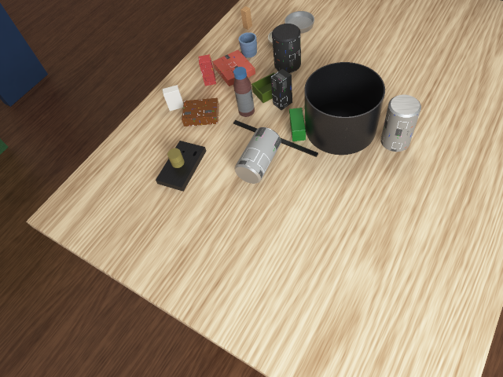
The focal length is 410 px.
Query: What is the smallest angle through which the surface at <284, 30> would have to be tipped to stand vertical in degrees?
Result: 90
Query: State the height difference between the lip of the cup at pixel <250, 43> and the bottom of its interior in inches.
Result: 1.8
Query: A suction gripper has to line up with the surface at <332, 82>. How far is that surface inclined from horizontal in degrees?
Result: 89
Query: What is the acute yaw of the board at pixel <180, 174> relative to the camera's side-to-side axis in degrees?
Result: 68
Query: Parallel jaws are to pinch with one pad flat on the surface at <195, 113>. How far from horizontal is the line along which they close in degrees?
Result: 90
